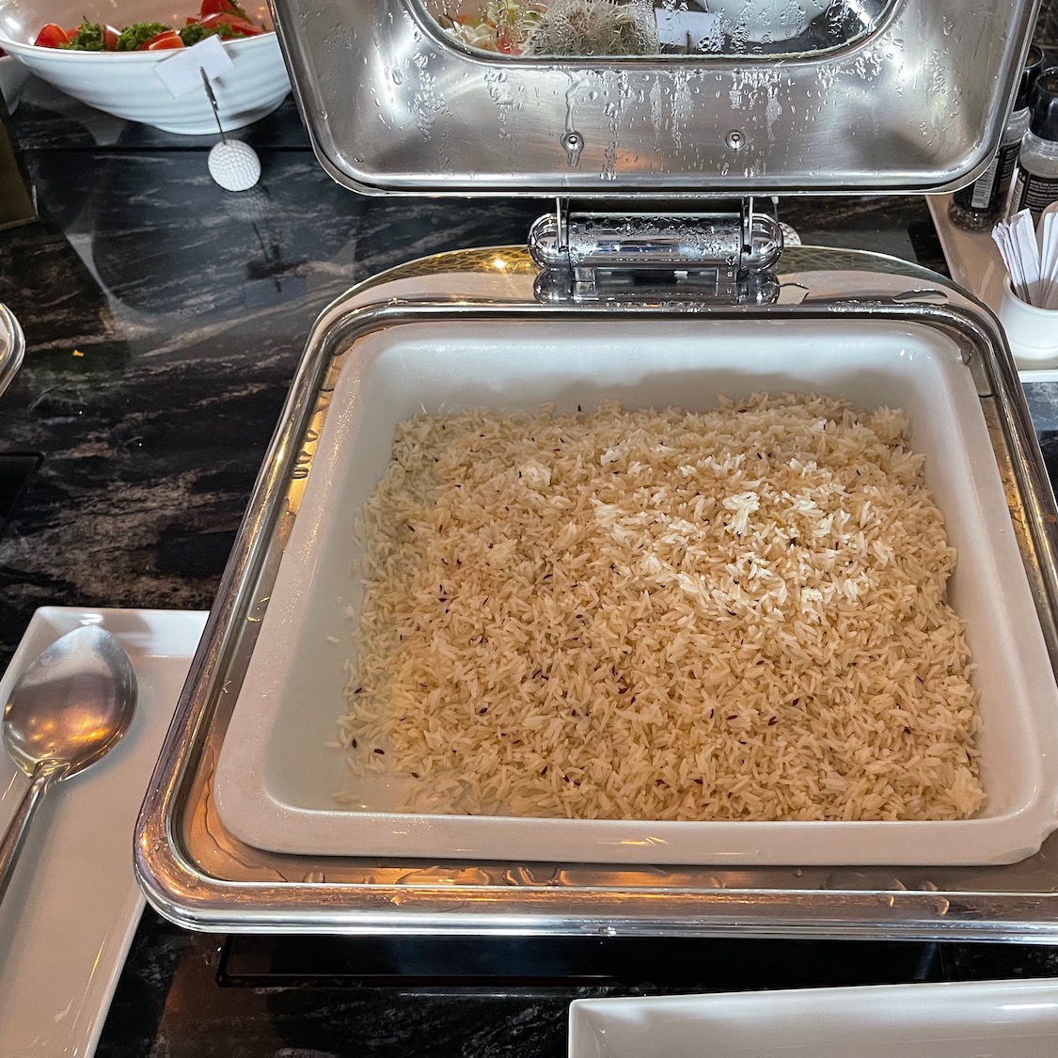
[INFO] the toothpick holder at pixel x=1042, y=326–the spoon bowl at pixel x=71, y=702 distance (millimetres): 523
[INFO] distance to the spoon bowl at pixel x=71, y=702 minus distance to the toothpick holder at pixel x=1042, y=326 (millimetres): -124
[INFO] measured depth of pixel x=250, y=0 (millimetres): 962
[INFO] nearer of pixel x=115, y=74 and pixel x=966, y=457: pixel x=966, y=457
